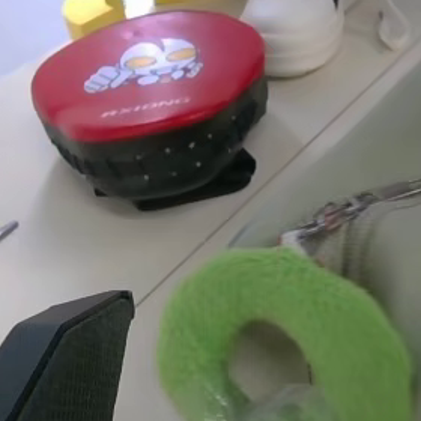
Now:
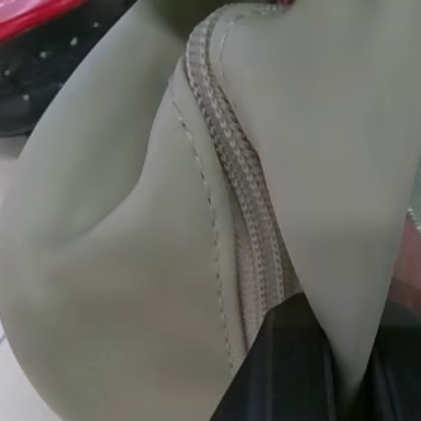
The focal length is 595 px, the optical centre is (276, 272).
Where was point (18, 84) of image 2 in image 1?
[143, 167]
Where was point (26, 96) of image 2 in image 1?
[146, 177]
